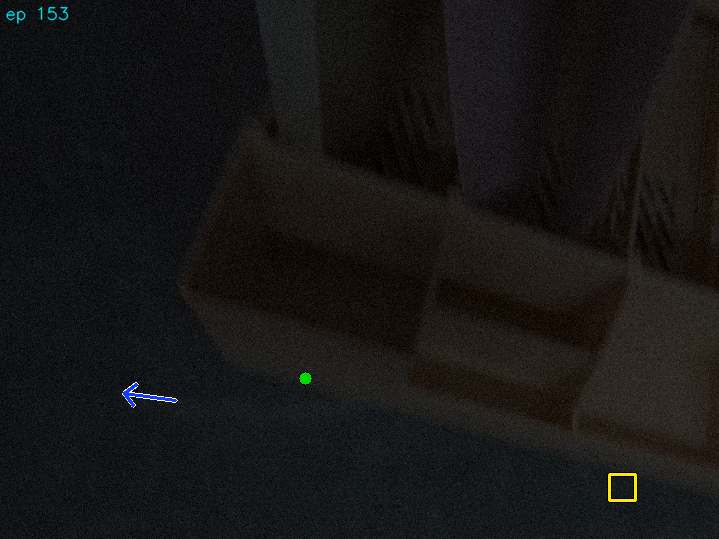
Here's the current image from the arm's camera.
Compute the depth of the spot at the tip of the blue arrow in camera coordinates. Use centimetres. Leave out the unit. 31.1
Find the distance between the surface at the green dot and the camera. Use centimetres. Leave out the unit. 29.4
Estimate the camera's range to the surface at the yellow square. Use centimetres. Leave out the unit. 29.3
